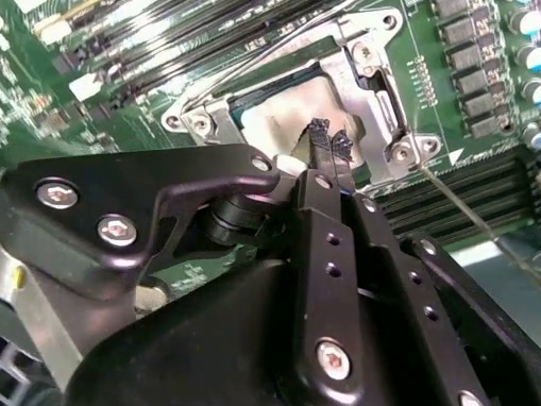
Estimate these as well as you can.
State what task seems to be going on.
Handling a CPU at its motherboard socket
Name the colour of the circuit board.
Green
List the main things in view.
A black gripper with screws, a green motherboard, a CPU in a metal socket frame, memory slots, thin metal wire levers and small electronic components.
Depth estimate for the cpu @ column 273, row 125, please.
That's 16.7 cm.
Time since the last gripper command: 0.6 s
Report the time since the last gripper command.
0.6 s
